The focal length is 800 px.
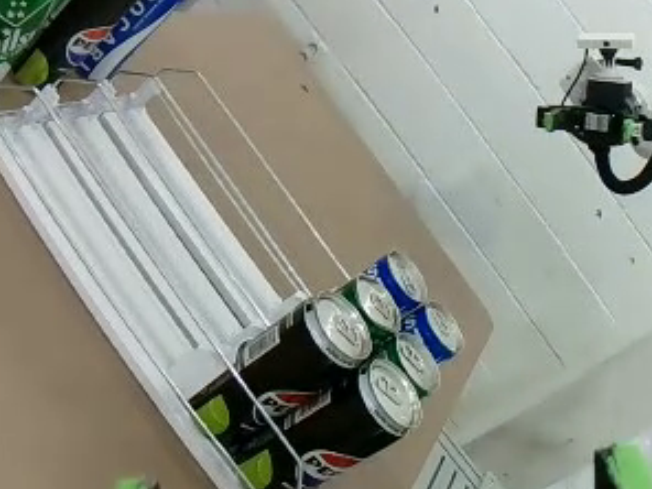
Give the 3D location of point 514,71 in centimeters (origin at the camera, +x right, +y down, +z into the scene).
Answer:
(47.3, -44.0, 195.5)

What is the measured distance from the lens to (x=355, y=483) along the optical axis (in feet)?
2.280

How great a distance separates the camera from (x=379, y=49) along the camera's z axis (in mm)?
2072

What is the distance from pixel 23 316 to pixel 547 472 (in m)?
1.908

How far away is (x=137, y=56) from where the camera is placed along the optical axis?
82.6 centimetres

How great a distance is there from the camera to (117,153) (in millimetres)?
688

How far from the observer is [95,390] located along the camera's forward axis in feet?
1.735

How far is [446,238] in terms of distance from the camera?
2112 mm

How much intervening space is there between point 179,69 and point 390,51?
49.96 inches

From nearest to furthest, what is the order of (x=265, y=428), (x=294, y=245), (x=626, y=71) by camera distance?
(x=265, y=428), (x=294, y=245), (x=626, y=71)

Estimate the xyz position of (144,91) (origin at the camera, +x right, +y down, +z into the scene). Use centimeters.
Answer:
(-17.7, -14.6, 75.0)

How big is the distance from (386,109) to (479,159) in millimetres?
282

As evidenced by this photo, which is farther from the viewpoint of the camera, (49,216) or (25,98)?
(25,98)

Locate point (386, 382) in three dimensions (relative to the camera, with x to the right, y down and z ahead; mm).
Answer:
(40, 92, 529)

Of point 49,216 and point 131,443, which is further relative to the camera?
point 49,216

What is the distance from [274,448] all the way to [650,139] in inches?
26.71

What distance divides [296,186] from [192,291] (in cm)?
30.1

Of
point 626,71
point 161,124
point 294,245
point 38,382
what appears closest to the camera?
point 38,382

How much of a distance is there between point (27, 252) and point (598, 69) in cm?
73.0

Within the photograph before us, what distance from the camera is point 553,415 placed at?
2091 mm

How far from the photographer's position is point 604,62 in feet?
3.148

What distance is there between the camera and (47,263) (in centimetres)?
56.0
